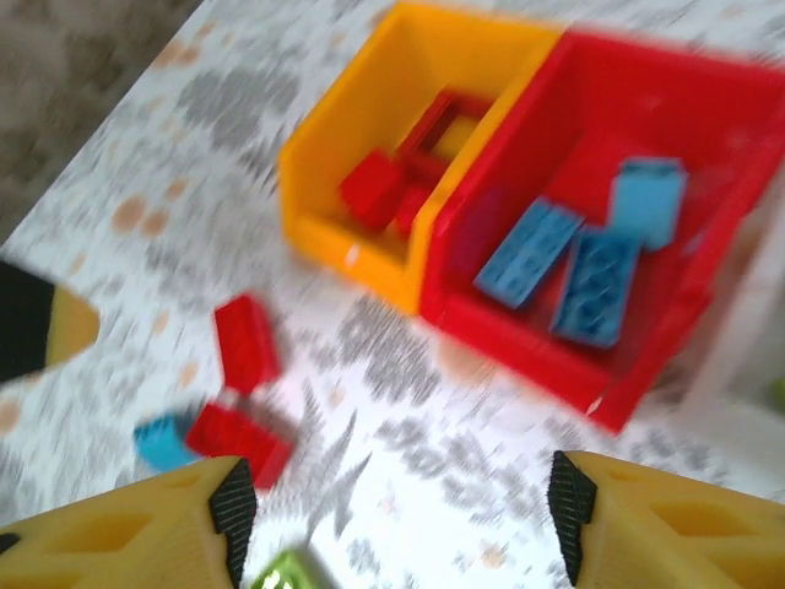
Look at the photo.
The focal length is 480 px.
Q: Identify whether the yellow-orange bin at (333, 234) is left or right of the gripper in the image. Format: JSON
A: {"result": "left"}
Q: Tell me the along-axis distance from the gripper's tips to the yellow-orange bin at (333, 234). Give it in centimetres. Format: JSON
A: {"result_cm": 22.2}
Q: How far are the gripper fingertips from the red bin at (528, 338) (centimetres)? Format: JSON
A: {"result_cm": 15.8}
